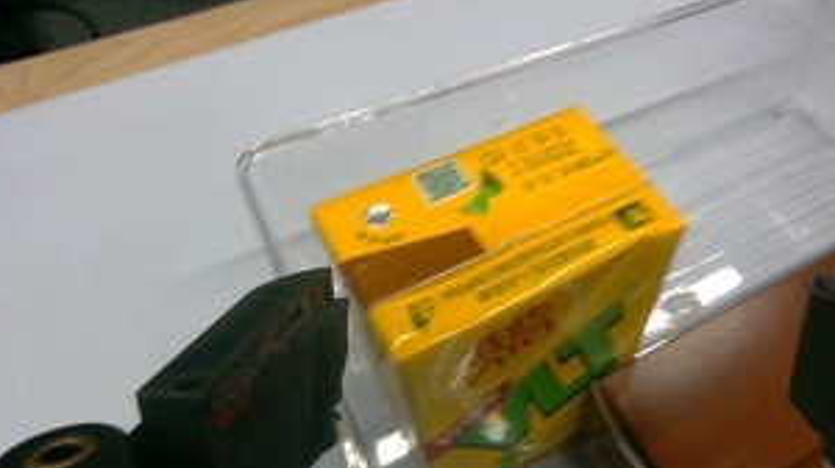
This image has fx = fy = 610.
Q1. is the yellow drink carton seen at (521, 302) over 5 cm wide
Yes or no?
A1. Yes

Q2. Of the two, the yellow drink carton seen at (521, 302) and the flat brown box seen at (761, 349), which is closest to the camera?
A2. The yellow drink carton

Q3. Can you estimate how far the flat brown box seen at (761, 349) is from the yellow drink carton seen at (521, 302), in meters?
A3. 0.084 m

